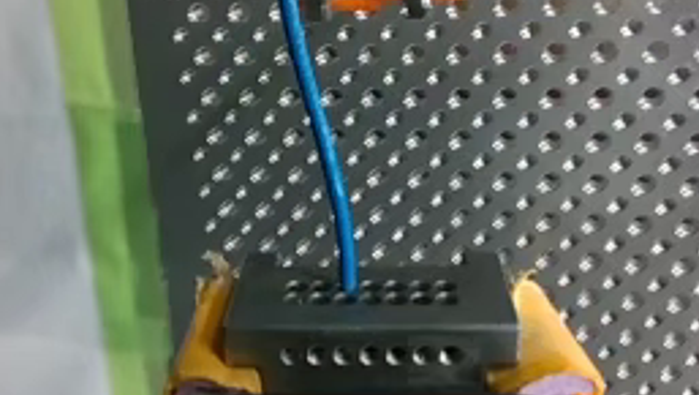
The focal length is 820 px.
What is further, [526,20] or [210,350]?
[526,20]

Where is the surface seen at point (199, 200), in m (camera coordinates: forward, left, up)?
(0.422, 0.077, -0.001)

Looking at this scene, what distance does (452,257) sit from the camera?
0.404 metres

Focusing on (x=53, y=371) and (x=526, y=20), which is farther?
(x=53, y=371)

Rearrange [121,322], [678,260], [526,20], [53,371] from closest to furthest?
[526,20] → [678,260] → [121,322] → [53,371]

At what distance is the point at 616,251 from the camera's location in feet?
1.244

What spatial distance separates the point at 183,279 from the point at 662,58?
26.6 cm

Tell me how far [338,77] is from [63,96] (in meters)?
0.145

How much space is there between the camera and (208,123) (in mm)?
402

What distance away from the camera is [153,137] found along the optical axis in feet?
1.354

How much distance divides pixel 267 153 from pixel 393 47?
0.084 meters

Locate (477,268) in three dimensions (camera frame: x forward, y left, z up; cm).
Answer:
(13.4, -2.1, -1.2)

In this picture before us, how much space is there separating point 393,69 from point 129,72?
13.1 centimetres

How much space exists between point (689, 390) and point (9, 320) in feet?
1.271

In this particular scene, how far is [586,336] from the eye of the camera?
0.406m

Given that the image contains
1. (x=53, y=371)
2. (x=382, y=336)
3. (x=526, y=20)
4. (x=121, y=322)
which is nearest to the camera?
(x=382, y=336)

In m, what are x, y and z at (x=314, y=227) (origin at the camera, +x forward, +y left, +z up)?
(0.413, 0.018, -0.015)

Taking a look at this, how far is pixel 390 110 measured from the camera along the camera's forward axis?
375 mm

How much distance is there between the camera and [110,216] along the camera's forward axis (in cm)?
44.2

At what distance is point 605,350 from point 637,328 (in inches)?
0.84

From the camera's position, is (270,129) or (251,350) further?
(270,129)

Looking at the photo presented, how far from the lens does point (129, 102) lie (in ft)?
1.335

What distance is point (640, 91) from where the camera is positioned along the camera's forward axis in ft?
1.130
